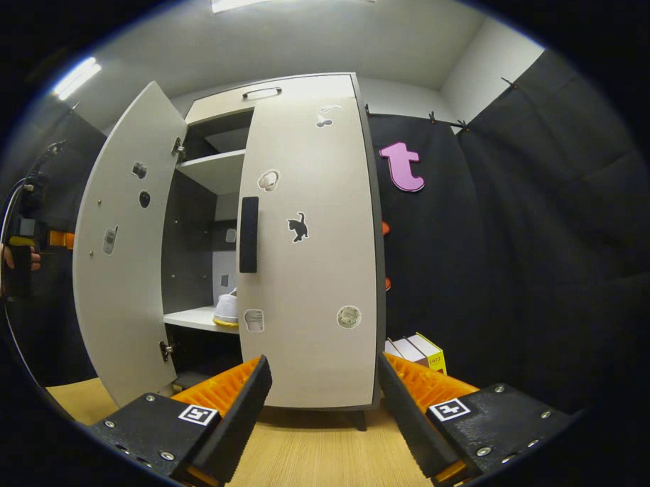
| the spot at pixel (x=153, y=328) vs the spot at pixel (x=391, y=324) closest | The spot at pixel (x=153, y=328). |
| the white shoe near (x=226, y=308) depth | 415 mm. |
| real distance the shoe cabinet near (x=305, y=96) to the white shoe near (x=226, y=308) | 596 mm. |
| the shoe cabinet near (x=305, y=96) camera depth | 461 mm. |
| further back: the spot at pixel (x=202, y=348) or the spot at pixel (x=292, y=101) | The spot at pixel (x=202, y=348). |
| distance the spot at pixel (x=504, y=230) to the spot at pixel (x=289, y=84) | 930 mm. |
